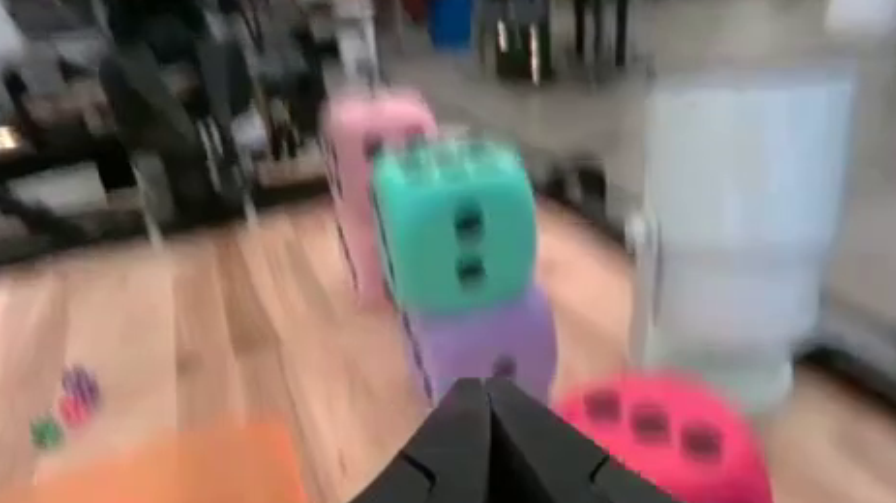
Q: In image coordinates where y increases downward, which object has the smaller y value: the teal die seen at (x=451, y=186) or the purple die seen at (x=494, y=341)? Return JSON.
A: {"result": "the teal die"}
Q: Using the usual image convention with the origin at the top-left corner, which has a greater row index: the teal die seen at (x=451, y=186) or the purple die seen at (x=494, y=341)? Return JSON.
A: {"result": "the purple die"}
